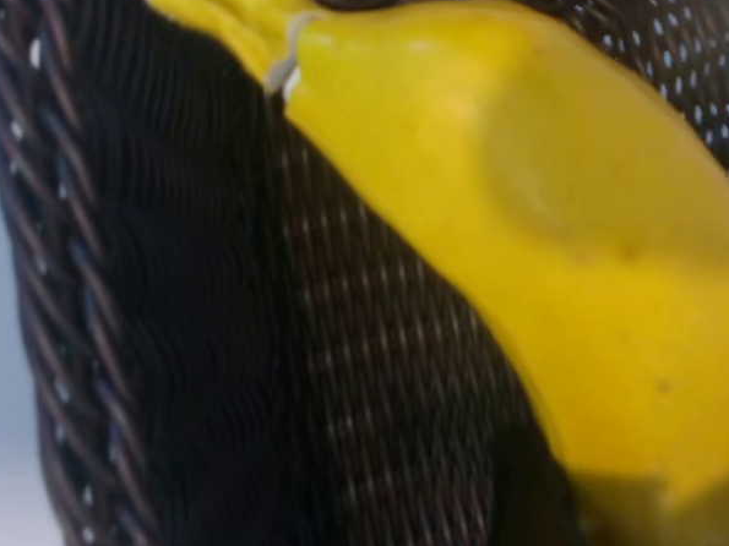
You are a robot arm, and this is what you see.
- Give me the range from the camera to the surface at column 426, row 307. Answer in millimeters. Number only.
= 199
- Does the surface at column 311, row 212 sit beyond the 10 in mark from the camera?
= no
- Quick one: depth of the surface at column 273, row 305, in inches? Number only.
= 7.4
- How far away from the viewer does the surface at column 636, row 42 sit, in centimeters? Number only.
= 19.8
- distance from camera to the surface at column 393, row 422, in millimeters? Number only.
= 197
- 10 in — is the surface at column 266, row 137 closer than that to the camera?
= yes
